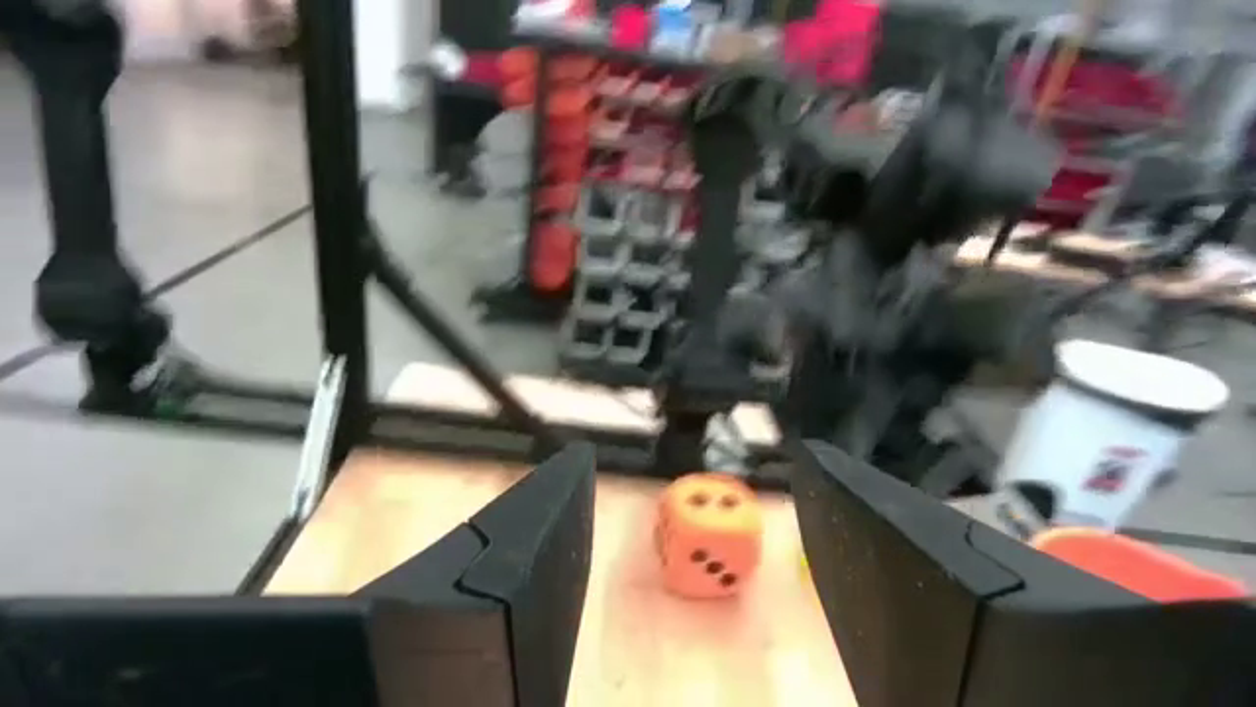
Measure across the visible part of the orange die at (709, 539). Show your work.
Real size ~ 10.9 cm
Edges: (709, 474), (709, 598)
Apparent size = 598 - 474 = 124 px
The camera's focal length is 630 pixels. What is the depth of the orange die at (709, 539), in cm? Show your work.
Depth = focal length * real size / apparent size = 630 * 10.9 / 124 = 55.4 cm
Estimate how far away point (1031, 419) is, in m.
2.012
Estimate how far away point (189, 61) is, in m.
4.978
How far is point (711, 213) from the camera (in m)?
0.612
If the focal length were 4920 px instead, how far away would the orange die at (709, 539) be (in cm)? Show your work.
Depth = focal length * real size / apparent size = 4920 * 10.9 / 124 = 432.5 cm
